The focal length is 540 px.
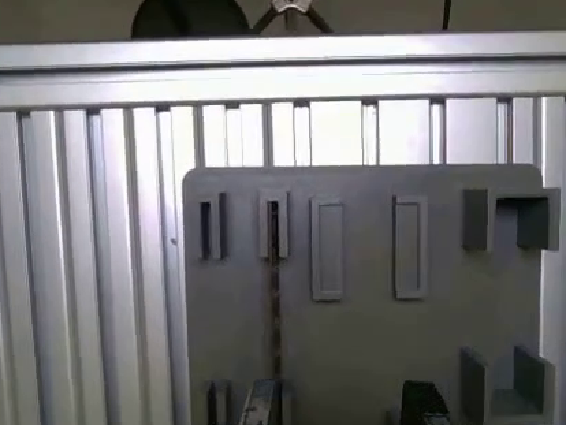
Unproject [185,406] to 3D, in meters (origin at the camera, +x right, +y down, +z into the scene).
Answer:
(-0.059, 0.116, 0.318)

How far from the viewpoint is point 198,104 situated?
31.7 centimetres

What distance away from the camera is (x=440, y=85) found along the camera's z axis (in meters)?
0.315

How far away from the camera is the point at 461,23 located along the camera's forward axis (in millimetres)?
1092

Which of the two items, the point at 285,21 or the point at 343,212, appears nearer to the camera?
the point at 343,212

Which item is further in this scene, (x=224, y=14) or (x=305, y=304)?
(x=224, y=14)

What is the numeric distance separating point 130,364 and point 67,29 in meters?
0.962

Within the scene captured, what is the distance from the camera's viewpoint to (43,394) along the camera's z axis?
31.8 cm

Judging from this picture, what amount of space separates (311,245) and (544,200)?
0.126 m

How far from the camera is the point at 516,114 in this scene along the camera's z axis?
315 mm

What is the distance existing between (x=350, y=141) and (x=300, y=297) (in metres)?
0.095

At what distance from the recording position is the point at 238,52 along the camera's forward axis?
0.315 meters

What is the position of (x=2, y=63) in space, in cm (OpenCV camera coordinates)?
(-15.9, -8.4, 31.5)

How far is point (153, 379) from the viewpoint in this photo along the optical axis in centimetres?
31.8

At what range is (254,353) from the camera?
31.0cm

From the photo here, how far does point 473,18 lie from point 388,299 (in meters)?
0.951

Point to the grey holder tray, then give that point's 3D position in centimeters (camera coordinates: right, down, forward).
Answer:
(365,345), at (4.8, 7.7, 31.0)

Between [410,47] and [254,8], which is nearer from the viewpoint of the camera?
[410,47]
